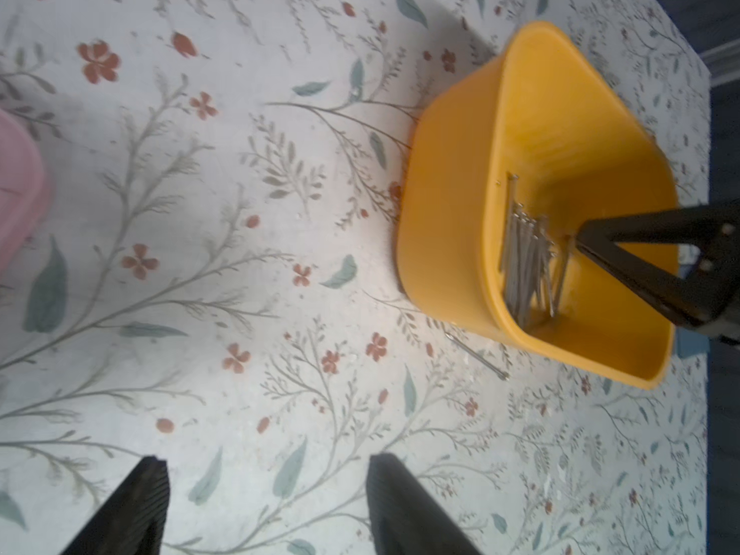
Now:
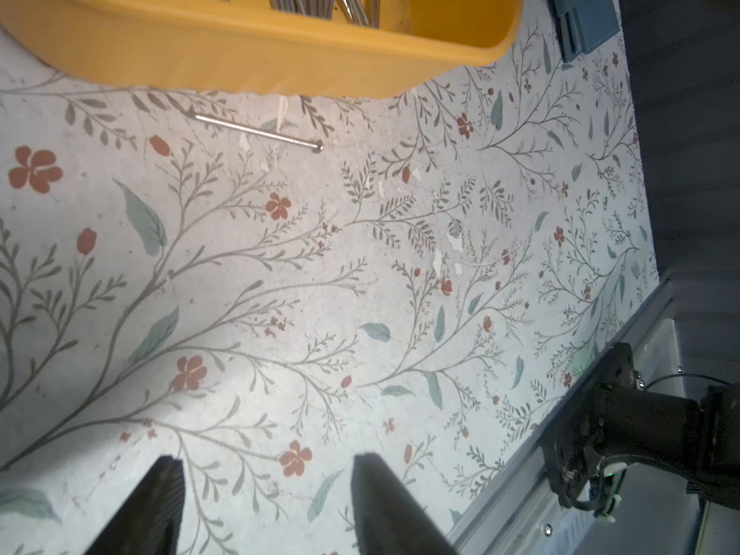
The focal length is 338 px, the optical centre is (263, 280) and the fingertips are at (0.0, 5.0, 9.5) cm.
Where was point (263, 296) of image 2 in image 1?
[447, 466]
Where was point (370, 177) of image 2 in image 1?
[523, 404]
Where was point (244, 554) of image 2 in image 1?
out of view
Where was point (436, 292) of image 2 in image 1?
[541, 508]
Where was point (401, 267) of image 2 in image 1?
[525, 479]
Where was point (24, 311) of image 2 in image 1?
[346, 428]
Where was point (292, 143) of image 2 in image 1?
[489, 367]
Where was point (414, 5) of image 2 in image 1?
[581, 303]
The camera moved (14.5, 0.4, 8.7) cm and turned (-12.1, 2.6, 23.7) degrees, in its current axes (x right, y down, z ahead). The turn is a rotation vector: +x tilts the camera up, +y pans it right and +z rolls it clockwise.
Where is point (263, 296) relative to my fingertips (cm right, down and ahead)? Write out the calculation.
Match in image 1: (447, 466)
Lens distortion: small
With the camera's turn undone = (447, 466) rotated by (12.1, -2.6, -23.7) degrees = (457, 304)
Parallax in x = 457 - 263 = 194 px
Pixels from centre = 457 - 263 = 194 px
Depth = (focal length × move right - pixels from centre × move ahead) / parallax = (338 × 14.5 - 194 × 8.7) / 194 = (4901 - 1687.8) / 194 = 3213.2 / 194 = 16.6 cm
Right of the camera = (x - centre x) × depth / focal length = (263 - 263) × 16.6 / 338 = 0.0 cm
Down from the camera = (y - centre y) × depth / focal length = (296 - 280) × 16.6 / 338 = 0.8 cm
Offset = (right, down, depth) - fingertips = (0.0, 0.8, 16.6) - (0.0, 5.0, 9.5) = (0.0, -4.2, 7.1) cm
Between the fingers? no
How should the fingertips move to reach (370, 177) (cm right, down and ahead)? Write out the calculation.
Match in image 1: (523, 404)
Lens distortion: small
With the camera's turn undone = (523, 404) rotated by (12.1, -2.6, -23.7) degrees = (507, 223)
Parallax in x = 507 - 370 = 137 px
Pixels from centre = 507 - 263 = 244 px
Depth = (focal length × move right - pixels from centre × move ahead) / parallax = (338 × 14.5 - 244 × 8.7) / 137 = (4901 - 2122.8) / 137 = 2778.2 / 137 = 20.3 cm
Right of the camera ≈ 6.4 cm
Down from the camera ≈ -5.8 cm
Offset = (right, down, depth) - fingertips = (6.4, -5.8, 20.3) - (0.0, 5.0, 9.5) = (6.4, -10.8, 10.8) cm
Between the fingers? no
